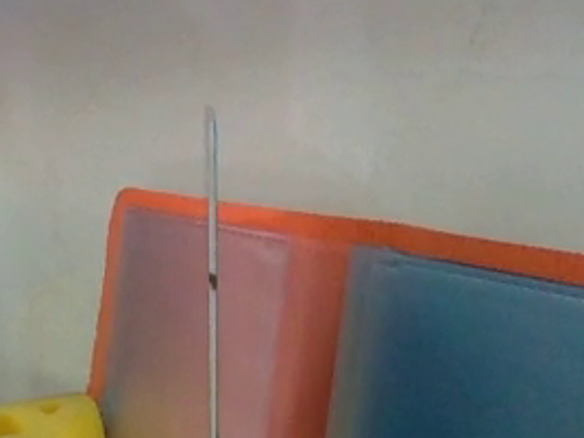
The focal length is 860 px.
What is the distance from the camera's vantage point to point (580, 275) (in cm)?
13.2

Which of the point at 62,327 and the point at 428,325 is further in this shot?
the point at 62,327

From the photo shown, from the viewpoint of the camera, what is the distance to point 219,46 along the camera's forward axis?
0.643ft

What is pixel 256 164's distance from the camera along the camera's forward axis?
7.28 inches

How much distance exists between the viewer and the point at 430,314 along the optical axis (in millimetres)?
145

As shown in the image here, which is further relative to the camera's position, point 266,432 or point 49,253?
point 49,253

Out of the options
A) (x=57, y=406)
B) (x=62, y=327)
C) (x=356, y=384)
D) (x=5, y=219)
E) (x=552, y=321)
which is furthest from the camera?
(x=5, y=219)

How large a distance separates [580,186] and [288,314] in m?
0.060

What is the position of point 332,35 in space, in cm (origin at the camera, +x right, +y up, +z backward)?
(0.8, 3.6, -17.2)

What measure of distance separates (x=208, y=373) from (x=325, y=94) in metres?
0.061

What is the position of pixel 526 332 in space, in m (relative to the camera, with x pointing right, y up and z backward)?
(0.035, -0.017, -0.132)

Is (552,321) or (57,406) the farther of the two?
(57,406)

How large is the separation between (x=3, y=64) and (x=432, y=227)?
17.6cm

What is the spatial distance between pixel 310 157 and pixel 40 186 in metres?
0.110

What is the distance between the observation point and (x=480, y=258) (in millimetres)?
144

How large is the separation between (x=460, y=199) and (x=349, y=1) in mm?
47

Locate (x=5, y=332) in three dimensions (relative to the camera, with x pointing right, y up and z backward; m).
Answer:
(-0.089, -0.035, -0.260)

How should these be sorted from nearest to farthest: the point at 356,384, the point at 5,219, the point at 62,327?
the point at 356,384 → the point at 62,327 → the point at 5,219

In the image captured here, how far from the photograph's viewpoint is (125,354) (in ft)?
0.643

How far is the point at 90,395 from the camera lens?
206 millimetres

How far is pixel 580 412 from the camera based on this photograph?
0.411 ft

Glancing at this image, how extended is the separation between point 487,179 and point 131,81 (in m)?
0.108

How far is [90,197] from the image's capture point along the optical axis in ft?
0.757
